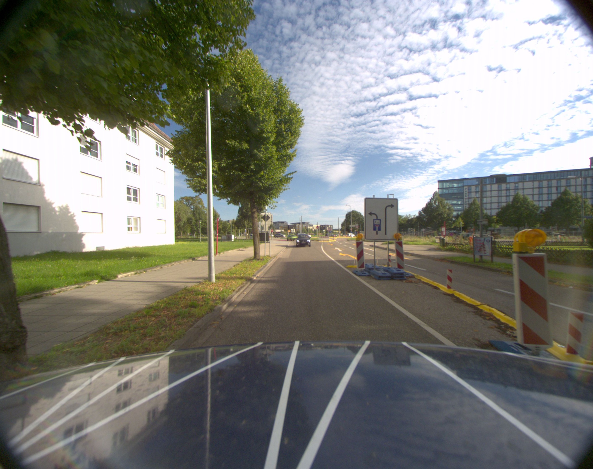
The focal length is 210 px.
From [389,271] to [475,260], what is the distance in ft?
16.7

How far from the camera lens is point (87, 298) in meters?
5.13

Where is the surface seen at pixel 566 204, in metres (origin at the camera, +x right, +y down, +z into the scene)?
(70.84, -8.39, 54.82)

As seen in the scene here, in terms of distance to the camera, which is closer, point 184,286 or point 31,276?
point 184,286

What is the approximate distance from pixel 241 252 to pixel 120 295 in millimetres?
13261

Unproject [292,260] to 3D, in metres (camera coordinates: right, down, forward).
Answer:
(-0.32, 1.52, 13.68)

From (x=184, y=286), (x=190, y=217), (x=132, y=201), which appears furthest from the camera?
(x=190, y=217)

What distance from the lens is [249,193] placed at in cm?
1069

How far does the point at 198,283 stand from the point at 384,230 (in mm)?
6735

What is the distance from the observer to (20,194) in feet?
36.4

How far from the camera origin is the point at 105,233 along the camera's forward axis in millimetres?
15888

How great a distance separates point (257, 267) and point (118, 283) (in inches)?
198

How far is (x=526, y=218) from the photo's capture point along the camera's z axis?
190 ft

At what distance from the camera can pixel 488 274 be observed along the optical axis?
836 cm

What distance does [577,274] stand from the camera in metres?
7.71

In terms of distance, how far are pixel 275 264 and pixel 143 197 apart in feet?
54.1

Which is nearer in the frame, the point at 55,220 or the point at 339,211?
the point at 339,211

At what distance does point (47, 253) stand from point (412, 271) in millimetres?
19958

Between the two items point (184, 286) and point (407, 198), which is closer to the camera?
point (184, 286)

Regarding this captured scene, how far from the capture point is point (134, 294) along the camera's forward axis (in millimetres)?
5545

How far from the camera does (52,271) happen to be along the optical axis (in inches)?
308

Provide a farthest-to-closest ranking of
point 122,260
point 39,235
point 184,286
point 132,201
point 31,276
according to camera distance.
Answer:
point 132,201
point 39,235
point 122,260
point 31,276
point 184,286

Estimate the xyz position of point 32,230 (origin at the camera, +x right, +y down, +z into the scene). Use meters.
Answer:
(-14.88, -0.33, 11.68)
